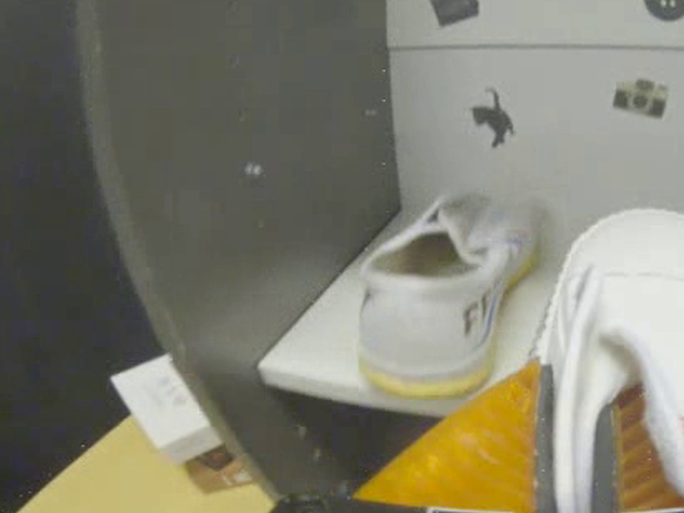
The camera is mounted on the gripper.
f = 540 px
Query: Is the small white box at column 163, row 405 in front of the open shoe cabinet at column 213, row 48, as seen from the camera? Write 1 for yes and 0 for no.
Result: 0
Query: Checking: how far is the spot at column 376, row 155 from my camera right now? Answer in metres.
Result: 0.423 metres
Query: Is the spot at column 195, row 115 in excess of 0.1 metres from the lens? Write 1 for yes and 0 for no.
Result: 1
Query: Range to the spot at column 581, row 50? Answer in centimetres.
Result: 34.8 centimetres
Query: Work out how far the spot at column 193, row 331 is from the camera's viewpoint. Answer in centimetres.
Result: 25.0 centimetres
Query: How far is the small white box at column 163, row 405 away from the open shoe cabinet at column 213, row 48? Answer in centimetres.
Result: 46.0 centimetres
